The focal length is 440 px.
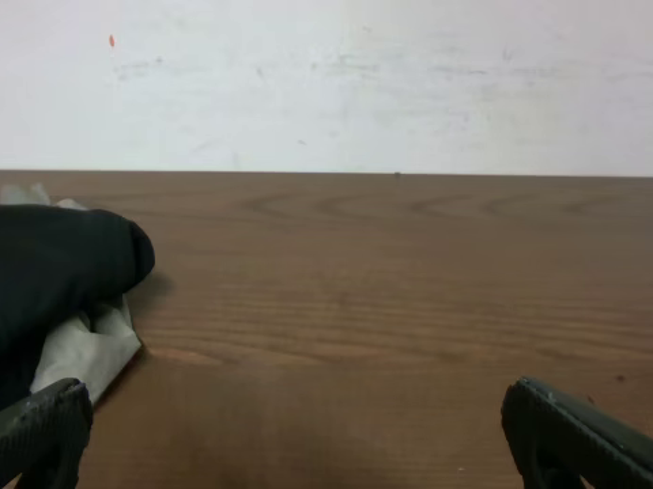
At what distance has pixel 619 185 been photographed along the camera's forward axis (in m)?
0.634

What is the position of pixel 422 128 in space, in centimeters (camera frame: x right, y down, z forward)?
(12.7, -15.5, 59.8)

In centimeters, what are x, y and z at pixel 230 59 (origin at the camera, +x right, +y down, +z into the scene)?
(-11.8, -22.8, 53.6)

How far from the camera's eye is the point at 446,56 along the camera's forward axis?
21.81 inches

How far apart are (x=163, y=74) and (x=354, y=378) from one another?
0.441 m

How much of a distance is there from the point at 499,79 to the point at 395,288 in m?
0.341

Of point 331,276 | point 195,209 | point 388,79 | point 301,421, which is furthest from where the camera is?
point 388,79

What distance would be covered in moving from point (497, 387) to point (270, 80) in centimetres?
43.2

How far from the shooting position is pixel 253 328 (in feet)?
1.146

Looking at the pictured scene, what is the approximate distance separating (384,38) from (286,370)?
0.418 metres

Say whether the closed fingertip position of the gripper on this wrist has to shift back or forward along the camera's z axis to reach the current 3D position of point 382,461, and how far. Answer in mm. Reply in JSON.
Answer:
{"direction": "forward", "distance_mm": 167}

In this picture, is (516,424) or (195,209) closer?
(516,424)

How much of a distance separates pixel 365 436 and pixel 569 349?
0.185 meters

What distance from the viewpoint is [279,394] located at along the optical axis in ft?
0.975

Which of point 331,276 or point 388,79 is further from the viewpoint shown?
point 388,79

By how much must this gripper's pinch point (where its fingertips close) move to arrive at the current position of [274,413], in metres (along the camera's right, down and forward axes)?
(-0.027, 0.076, 0.189)

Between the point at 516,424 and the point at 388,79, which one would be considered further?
the point at 388,79

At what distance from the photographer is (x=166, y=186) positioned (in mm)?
560

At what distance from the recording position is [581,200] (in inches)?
23.01

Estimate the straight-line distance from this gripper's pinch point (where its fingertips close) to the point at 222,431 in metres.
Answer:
0.202

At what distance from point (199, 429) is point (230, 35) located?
0.447 metres

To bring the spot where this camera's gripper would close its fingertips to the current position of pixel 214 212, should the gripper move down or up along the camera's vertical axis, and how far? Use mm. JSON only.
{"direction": "up", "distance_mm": 71}

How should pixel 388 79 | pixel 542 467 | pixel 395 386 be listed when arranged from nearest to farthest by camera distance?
pixel 542 467, pixel 395 386, pixel 388 79

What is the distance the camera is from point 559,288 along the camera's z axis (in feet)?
1.376

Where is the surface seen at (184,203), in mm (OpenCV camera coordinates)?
(-171, -50, 522)

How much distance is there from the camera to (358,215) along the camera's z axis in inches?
20.51

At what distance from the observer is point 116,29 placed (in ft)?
1.674
